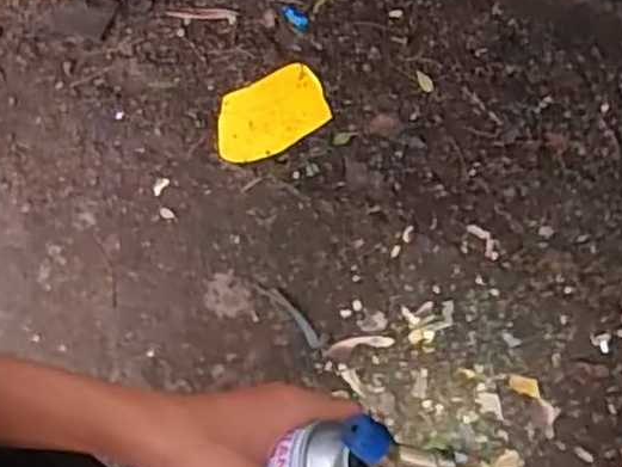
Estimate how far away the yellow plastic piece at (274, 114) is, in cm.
153.4
